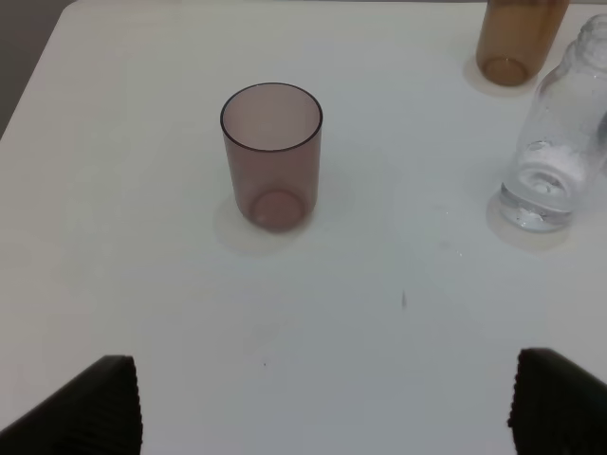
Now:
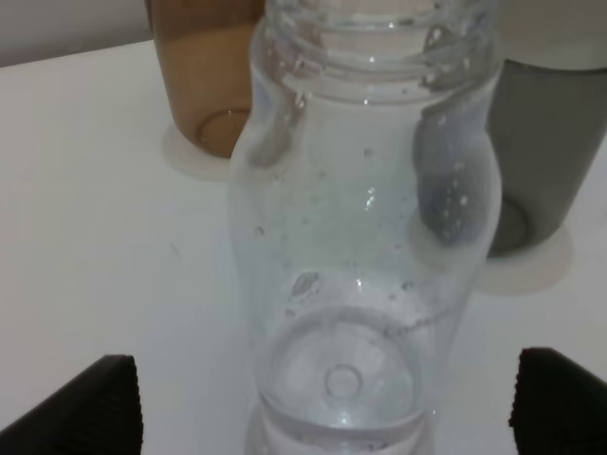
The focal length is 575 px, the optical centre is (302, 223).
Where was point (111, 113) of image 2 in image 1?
[435, 42]
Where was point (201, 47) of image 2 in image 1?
[507, 21]
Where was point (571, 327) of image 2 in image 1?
out of view
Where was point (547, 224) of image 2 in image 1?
out of view
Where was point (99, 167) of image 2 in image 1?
[427, 73]
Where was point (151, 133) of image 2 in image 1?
[456, 59]
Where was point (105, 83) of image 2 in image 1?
[433, 23]
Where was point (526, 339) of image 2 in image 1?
out of view
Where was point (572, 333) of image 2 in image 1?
out of view
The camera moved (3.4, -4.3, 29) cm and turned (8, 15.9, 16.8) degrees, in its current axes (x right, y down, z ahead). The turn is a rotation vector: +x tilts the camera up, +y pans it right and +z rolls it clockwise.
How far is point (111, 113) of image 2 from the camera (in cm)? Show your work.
In image 1: (435, 42)
Lens distortion: small
Without the rotation = (435, 42) rotated by (-8, -15.9, -16.8) degrees = (230, 122)
Disparity in x = 230 - 111 = 119 px
Pixels from centre = 230 - 302 = -72 px
Depth = (focal length * move right - pixels from centre * move ahead) / disparity = (575 * 3.4 - (-72) * 29) / 119 = (1955 - (-2088)) / 119 = 4043 / 119 = 34.0 cm
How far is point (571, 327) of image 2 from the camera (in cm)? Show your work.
In image 1: out of view, so can't triangulate
Depth by eye ≈ 23.3 cm
